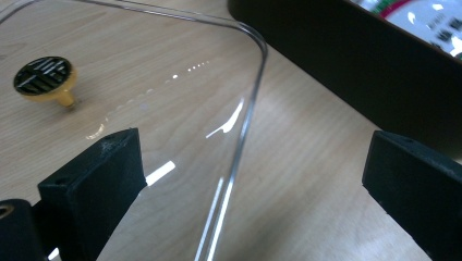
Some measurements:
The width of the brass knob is 3.3 cm.
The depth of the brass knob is 14.0 cm.
